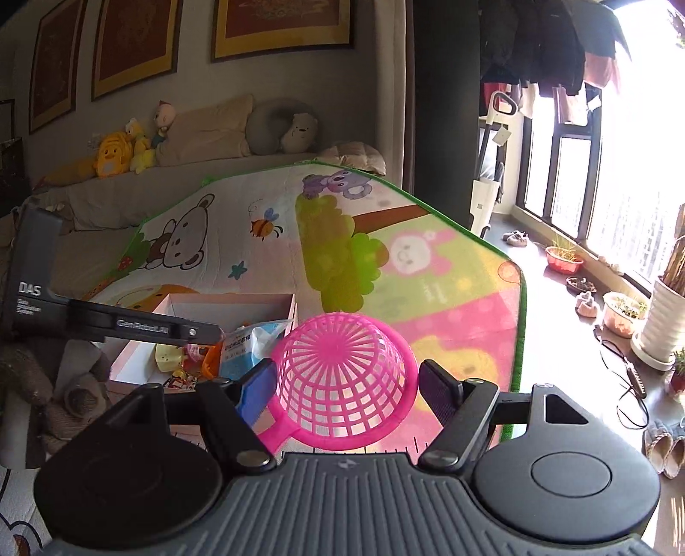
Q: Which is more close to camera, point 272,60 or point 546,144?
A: The nearer to the camera, of point 272,60 and point 546,144, is point 272,60.
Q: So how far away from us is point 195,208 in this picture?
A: Looking through the camera, point 195,208 is about 77.1 centimeters away.
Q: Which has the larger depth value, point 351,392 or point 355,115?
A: In terms of distance to the camera, between point 351,392 and point 355,115 the larger belongs to point 355,115.
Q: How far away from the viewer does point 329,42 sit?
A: Point 329,42 lies at roughly 112.2 centimeters from the camera.
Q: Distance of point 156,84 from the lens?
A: In this image, the depth of point 156,84 is roughly 121.8 centimeters.
